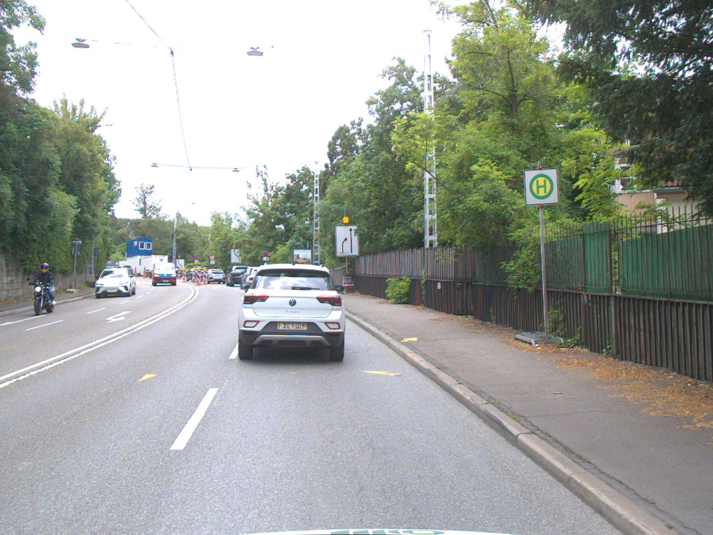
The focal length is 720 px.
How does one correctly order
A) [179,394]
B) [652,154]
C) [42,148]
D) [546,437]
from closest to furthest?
[546,437], [652,154], [179,394], [42,148]

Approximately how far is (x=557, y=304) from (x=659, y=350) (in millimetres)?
3171

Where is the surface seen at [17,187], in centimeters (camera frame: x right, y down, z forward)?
(-1330, -301, 2808)

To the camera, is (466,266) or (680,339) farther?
(466,266)

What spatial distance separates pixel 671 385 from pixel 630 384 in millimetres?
448

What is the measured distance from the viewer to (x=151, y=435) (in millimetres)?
6599

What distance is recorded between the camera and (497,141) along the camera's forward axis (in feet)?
56.0

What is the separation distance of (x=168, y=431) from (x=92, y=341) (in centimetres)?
905

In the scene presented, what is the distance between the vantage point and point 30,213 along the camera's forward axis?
30.8 meters

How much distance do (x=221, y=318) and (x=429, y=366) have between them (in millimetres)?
11940

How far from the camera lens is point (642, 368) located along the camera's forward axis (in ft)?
31.3

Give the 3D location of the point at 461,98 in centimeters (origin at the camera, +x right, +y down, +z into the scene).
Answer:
(266, -407, 1823)

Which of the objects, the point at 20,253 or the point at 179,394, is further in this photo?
the point at 20,253

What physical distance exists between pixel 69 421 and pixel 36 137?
1041 inches

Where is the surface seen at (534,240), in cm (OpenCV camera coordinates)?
(348, -51, 1405)

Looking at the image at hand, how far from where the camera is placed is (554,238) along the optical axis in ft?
42.5

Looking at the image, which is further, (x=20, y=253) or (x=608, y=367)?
(x=20, y=253)

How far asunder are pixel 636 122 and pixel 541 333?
6365 mm

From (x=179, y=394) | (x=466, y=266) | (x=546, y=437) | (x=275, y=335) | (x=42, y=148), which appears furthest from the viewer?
(x=42, y=148)

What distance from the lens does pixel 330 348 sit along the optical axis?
11.3 metres

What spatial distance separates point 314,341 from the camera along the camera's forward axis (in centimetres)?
1096

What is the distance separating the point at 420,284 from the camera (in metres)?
25.1

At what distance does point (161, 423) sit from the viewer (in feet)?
23.3
